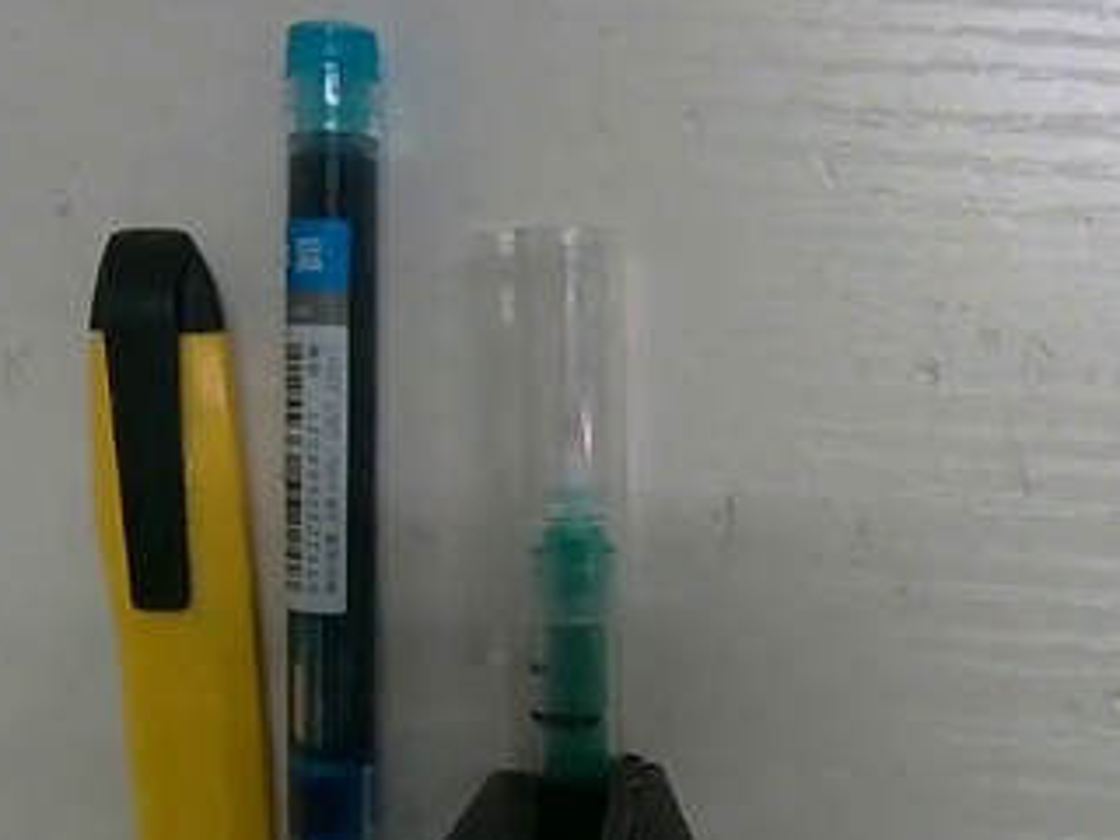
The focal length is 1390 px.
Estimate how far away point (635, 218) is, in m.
0.142
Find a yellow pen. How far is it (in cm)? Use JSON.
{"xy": [162, 397], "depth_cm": 14.3}
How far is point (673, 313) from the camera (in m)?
0.143
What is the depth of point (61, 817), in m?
0.163
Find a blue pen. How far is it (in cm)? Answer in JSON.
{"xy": [327, 57], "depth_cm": 13.9}
